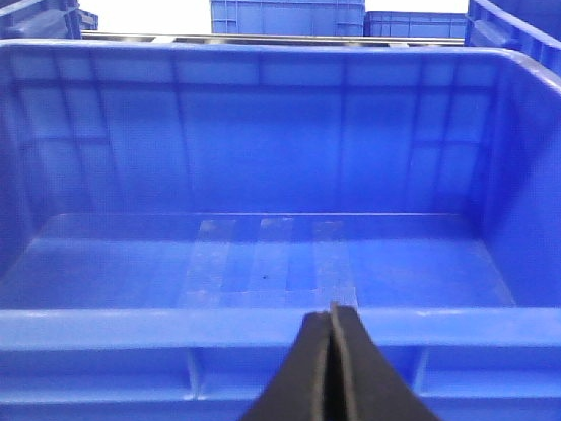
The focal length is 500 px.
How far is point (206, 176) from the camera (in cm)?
43.8
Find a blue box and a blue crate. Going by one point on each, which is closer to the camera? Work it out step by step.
Blue box: at (37, 8), depth ≈ 51.3 cm
Blue crate: at (309, 13), depth ≈ 101.2 cm
Depths: 51.3 < 101.2
Closer: blue box
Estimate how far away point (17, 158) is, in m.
0.400
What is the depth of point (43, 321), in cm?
14.0
